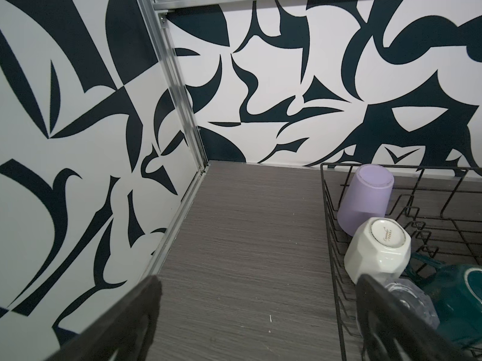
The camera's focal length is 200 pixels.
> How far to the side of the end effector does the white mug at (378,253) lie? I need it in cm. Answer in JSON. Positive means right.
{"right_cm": 17.2}
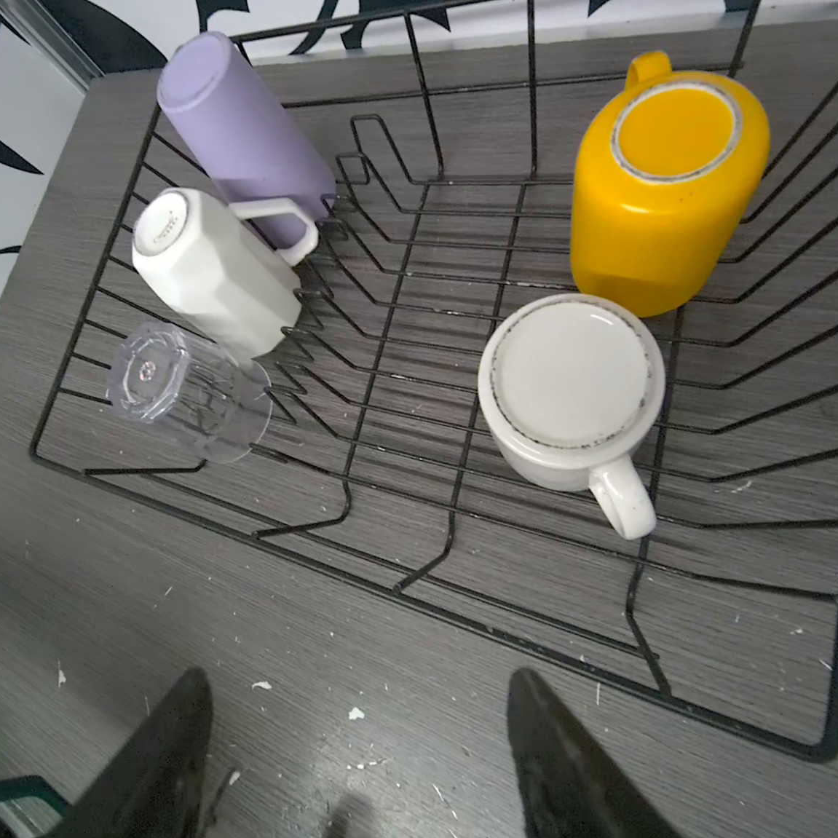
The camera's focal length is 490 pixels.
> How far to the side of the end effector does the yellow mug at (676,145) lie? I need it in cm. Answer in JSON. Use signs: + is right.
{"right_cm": 13.9}
